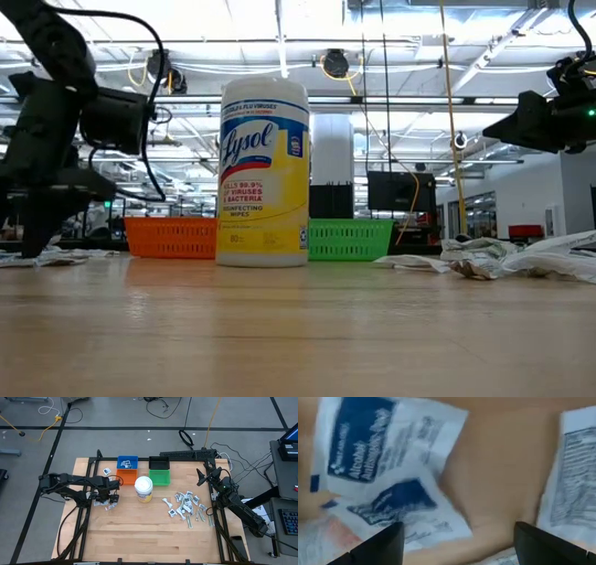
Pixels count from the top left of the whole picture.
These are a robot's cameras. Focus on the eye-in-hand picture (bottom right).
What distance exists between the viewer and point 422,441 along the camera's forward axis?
0.085 meters

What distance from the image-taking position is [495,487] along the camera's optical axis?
98 mm

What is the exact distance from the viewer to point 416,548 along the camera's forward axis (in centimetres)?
11.5

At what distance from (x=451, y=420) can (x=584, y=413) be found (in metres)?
0.045

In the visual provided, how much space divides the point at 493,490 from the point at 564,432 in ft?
0.110

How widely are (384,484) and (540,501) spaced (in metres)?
0.066

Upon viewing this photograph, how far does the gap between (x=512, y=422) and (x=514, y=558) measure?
0.227 ft

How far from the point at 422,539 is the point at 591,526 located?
0.253 ft

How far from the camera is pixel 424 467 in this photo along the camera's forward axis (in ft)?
0.296

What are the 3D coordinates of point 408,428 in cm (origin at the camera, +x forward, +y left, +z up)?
(8.2, 1.4, 1.8)

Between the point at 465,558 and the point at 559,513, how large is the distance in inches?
1.97

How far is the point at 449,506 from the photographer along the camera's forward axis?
0.100 metres

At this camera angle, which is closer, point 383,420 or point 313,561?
point 383,420

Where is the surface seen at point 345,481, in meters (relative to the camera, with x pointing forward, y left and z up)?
(0.091, 0.040, 0.000)

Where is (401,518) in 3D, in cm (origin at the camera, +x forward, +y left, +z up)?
(10.1, 2.0, -1.6)

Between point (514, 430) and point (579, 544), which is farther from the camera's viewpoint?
point (579, 544)

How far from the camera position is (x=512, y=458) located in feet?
0.300

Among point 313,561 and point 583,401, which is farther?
point 313,561

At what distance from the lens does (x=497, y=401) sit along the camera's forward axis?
8.0cm

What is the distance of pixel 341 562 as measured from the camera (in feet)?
0.214

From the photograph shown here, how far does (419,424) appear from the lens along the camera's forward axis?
0.082 m
